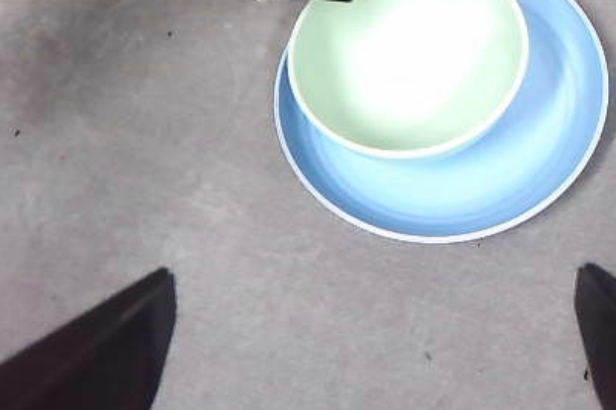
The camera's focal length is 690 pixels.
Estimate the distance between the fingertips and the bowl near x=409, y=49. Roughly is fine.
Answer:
33 centimeters.
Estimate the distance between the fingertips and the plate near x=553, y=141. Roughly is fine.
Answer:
31 centimeters.
